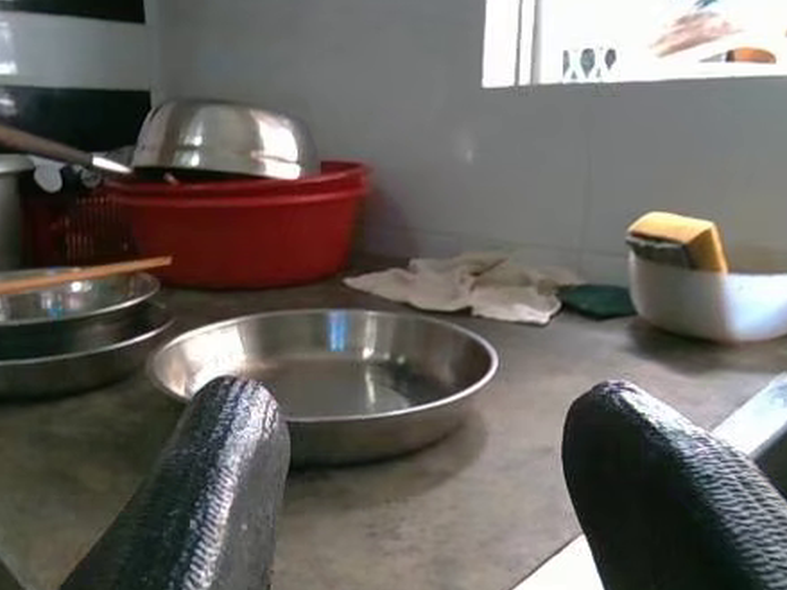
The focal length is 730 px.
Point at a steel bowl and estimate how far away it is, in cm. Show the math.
Position in the image: (189, 138)
Opposite edges: (138, 139), (312, 139)
Apparent span = 312 - 138 = 174 px
Real span ≈ 17.6 cm
Distance = focal length · real span / apparent span = 730 · 17.6 / 174 = 73.8 cm
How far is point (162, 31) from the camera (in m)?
1.127
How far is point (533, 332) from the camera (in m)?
0.572
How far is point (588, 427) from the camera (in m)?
0.096
